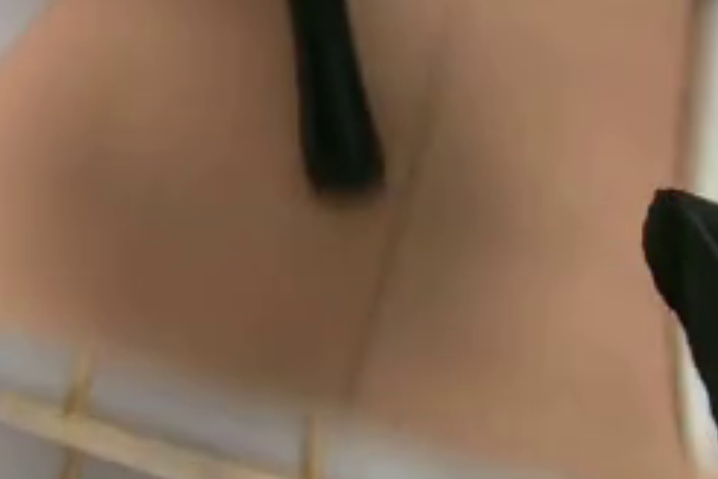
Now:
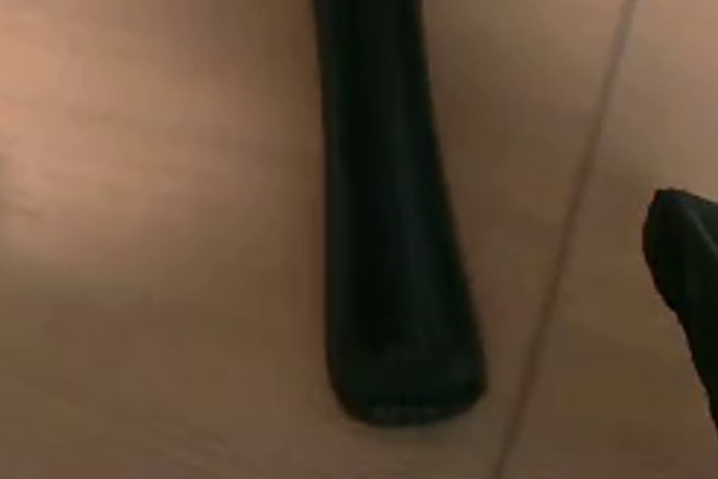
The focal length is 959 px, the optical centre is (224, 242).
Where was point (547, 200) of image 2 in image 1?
[415, 93]
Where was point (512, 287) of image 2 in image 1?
[397, 139]
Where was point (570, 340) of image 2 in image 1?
[428, 164]
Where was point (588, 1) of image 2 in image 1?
out of view
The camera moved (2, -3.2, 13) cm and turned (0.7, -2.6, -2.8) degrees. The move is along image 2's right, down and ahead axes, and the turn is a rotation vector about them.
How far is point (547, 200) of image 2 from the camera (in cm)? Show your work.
In image 1: (415, 93)
Lens distortion: small
Corrected for the turn = (415, 93) rotated by (-0.7, 2.6, 2.8) degrees = (467, 114)
Parallax in y = 114 - 200 = -86 px
Pixels from centre = 114 - 242 = -128 px
Depth = (focal length * move down - pixels from centre * move ahead) / parallax = (959 * (-3.2) - (-128) * 13) / (-86) = (-3068.8 - (-1664)) / (-86) = -1404.8 / (-86) = 16.3 cm
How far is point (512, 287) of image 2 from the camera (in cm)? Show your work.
In image 1: (397, 139)
Lens distortion: small
Corrected for the turn = (397, 139) rotated by (-0.7, 2.6, 2.8) degrees = (447, 160)
Parallax in y = 160 - 287 = -127 px
Pixels from centre = 160 - 242 = -82 px
Depth = (focal length * move down - pixels from centre * move ahead) / parallax = (959 * (-3.2) - (-82) * 13) / (-127) = (-3068.8 - (-1066)) / (-127) = -2002.8 / (-127) = 15.8 cm
